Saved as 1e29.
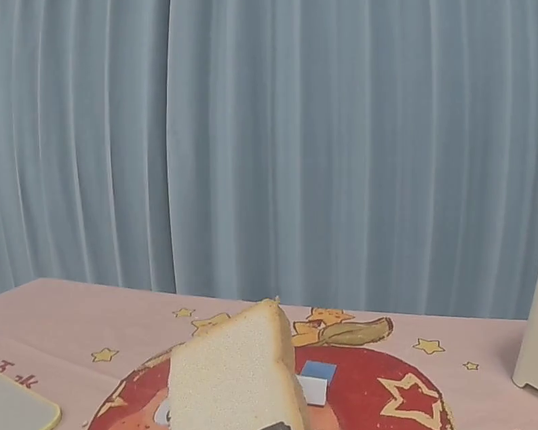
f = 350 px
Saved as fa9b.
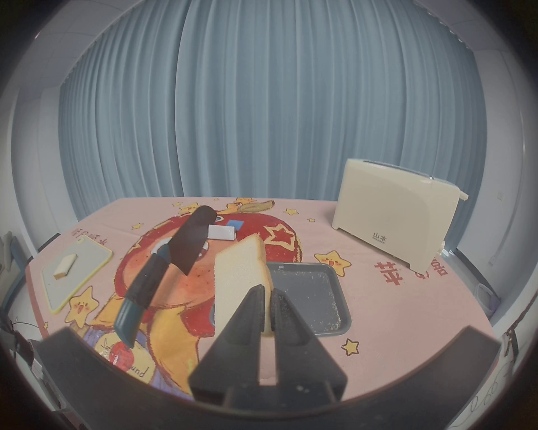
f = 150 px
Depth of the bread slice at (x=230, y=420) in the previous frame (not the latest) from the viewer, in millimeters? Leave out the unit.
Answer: 92
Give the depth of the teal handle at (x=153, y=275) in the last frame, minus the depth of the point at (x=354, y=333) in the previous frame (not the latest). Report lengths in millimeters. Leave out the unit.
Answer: -343
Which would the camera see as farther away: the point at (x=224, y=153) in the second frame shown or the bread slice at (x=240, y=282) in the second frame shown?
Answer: point at (x=224, y=153) in the second frame shown
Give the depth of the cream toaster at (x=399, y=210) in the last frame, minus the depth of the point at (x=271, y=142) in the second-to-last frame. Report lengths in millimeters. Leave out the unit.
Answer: -894
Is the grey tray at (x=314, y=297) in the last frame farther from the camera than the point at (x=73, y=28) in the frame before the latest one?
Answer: No
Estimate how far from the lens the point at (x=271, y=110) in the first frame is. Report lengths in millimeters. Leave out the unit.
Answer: 1078
